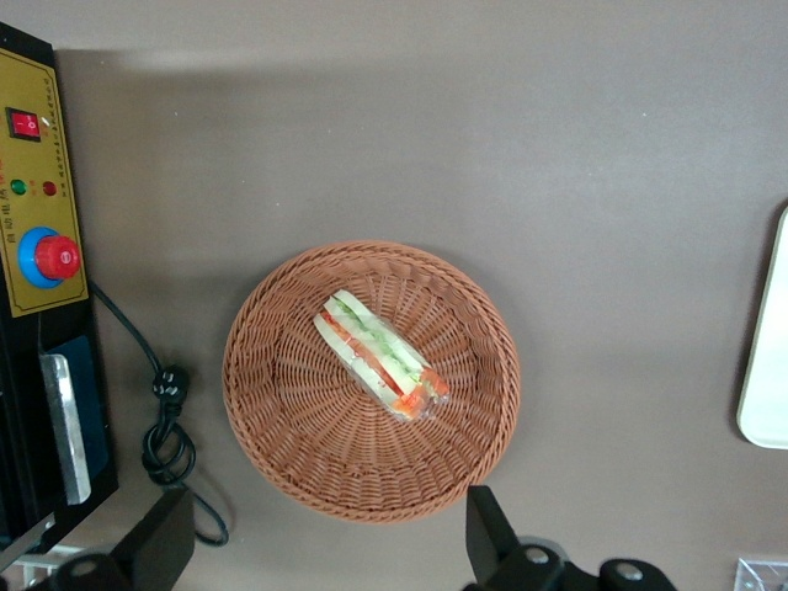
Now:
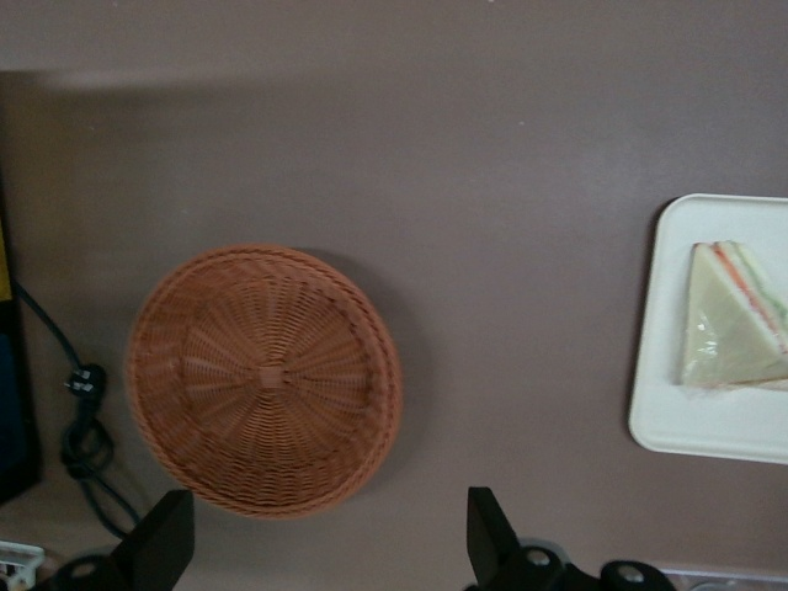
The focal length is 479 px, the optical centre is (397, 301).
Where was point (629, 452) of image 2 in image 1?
[736, 449]
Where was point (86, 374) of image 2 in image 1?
[170, 377]
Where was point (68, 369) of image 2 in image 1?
[151, 372]
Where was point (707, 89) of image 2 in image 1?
out of view
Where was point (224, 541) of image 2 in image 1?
[313, 544]
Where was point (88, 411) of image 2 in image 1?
[171, 415]
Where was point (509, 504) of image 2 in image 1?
[610, 501]
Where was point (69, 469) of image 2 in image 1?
[152, 475]
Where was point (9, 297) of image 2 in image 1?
[86, 296]
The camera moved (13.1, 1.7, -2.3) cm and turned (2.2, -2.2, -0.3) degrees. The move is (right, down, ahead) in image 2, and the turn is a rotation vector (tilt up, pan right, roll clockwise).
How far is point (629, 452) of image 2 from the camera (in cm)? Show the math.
In image 1: (736, 449)
Lens distortion: small
With the camera's turn undone = (736, 449) rotated by (-2.2, 2.2, 0.3) degrees = (768, 476)
Shift in x = 768 - 629 = 139 px
Pixels from centre = 768 - 397 = 371 px
Depth = (focal length · move right - pixels from centre · move ahead) / shift = (479 · 13.1 - 371 · (-2.3)) / 139 = (6274.9 - (-853.3)) / 139 = 7128.2 / 139 = 51.3 cm
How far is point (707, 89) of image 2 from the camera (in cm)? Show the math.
In image 1: out of view, so can't triangulate
Estimated depth ≈ 45.2 cm
